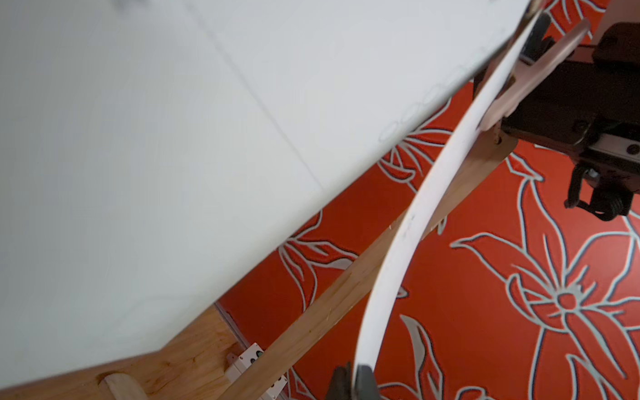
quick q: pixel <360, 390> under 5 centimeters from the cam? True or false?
False
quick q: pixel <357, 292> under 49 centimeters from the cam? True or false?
True
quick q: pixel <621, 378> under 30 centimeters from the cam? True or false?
False
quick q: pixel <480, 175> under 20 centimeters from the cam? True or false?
False
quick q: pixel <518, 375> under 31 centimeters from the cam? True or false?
False
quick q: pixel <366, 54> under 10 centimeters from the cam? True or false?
True
